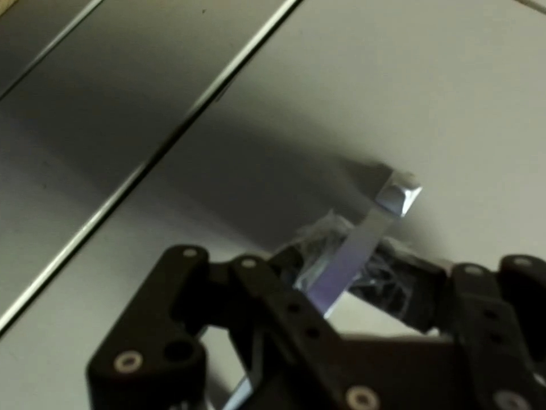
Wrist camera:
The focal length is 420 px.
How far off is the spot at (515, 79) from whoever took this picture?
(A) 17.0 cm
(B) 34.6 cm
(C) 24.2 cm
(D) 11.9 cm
(A) 17.0 cm
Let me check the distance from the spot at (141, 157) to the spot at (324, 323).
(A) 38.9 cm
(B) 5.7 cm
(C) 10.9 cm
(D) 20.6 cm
(C) 10.9 cm
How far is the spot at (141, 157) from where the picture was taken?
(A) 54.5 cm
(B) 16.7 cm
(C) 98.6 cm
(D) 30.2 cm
(B) 16.7 cm
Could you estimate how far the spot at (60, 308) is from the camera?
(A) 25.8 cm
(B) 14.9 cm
(B) 14.9 cm
